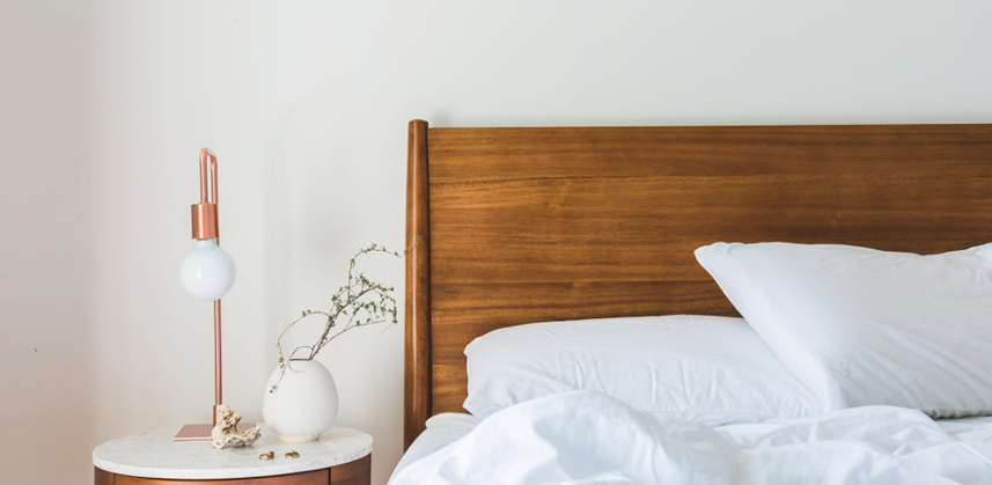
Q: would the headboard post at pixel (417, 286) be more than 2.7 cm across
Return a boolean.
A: true
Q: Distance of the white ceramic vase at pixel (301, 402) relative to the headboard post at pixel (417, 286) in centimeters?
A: 34
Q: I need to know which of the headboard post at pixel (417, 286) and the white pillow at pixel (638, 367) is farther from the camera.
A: headboard post
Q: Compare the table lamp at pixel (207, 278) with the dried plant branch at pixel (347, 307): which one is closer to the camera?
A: table lamp
